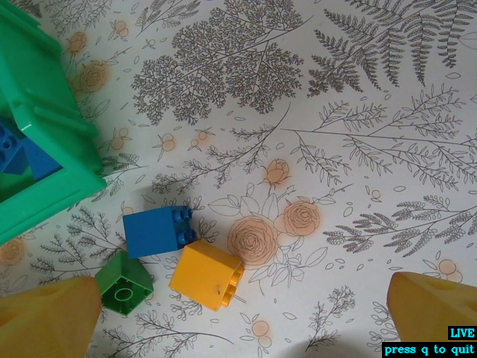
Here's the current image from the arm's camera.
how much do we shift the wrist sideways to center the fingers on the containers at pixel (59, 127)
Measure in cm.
That's 12.8 cm left.
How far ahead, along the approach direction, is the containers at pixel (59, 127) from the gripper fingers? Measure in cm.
13.2 cm or so.
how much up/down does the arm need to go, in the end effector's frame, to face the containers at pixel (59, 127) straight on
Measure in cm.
1.8 cm up in the wrist view.
